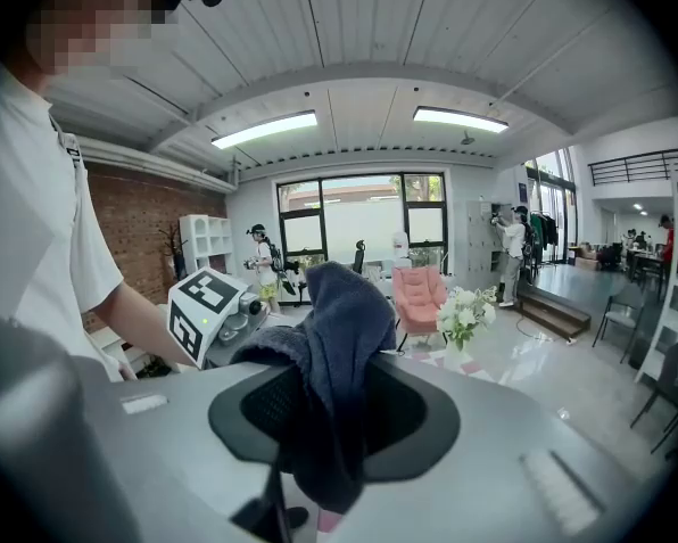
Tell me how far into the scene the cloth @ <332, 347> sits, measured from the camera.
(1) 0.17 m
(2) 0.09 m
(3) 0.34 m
2

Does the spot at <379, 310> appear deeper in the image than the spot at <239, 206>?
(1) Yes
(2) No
2

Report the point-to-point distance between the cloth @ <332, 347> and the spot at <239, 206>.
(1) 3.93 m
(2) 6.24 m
1

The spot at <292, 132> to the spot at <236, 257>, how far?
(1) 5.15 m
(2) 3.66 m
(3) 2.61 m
3

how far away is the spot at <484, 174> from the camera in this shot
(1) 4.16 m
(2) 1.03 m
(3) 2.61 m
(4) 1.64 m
3

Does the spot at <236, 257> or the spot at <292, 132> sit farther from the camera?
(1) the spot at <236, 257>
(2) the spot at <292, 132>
1

